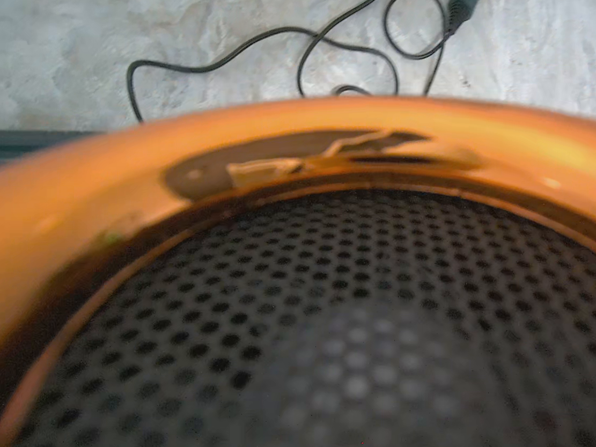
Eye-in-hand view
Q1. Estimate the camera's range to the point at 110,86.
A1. That's 387 mm.

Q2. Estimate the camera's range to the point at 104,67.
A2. That's 388 mm.

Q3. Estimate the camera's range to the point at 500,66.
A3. That's 471 mm.

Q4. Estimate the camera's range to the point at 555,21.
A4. That's 497 mm.

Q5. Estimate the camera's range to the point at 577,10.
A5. That's 507 mm.

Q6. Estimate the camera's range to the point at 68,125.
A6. That's 377 mm.

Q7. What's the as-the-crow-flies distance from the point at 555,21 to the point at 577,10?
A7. Close to 51 mm.

